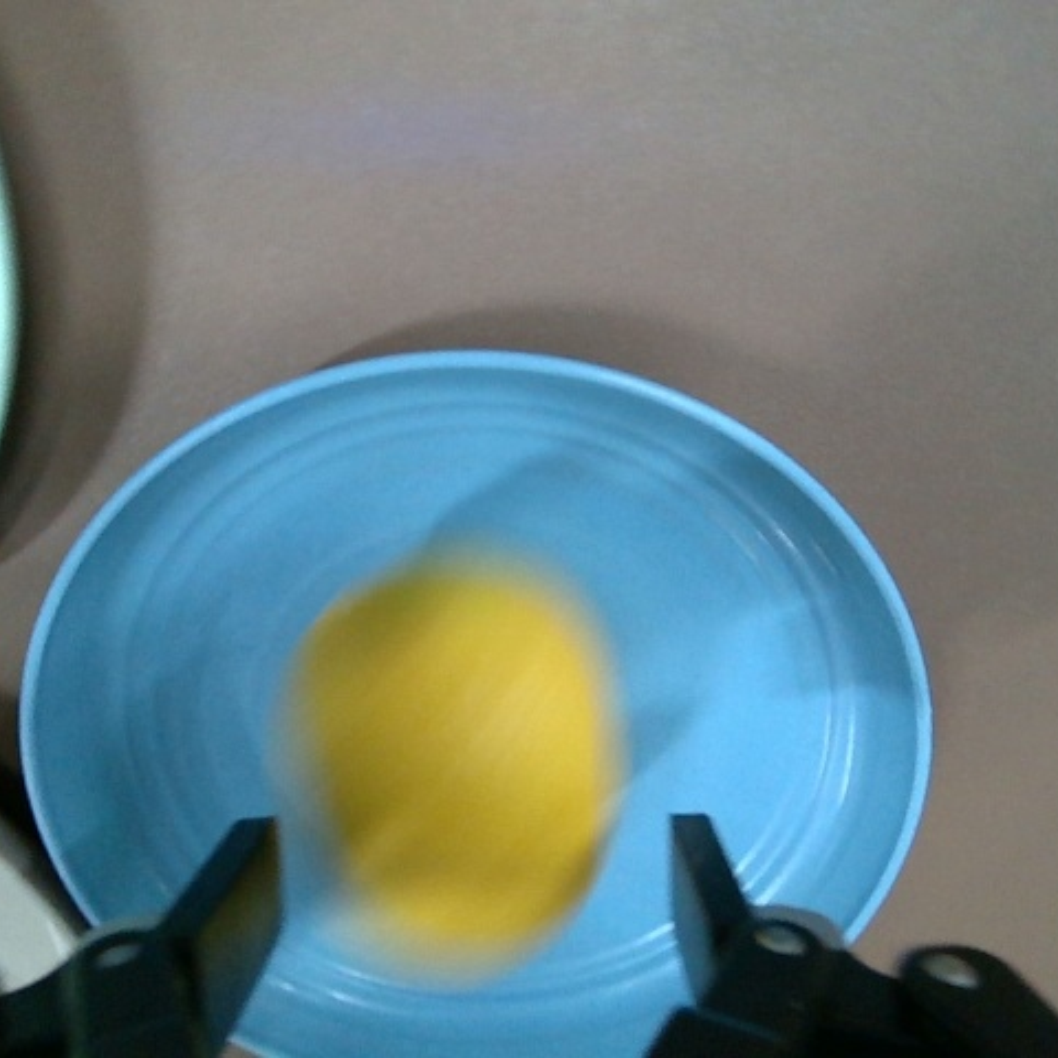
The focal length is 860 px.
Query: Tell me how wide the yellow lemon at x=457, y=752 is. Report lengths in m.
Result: Approximately 0.083 metres.
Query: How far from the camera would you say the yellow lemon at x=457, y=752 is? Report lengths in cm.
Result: Approximately 20.1 centimetres.
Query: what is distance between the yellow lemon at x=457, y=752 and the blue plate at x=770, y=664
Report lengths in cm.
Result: Approximately 7.6 centimetres.
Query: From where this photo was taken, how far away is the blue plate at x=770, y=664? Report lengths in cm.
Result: Approximately 19.6 centimetres.
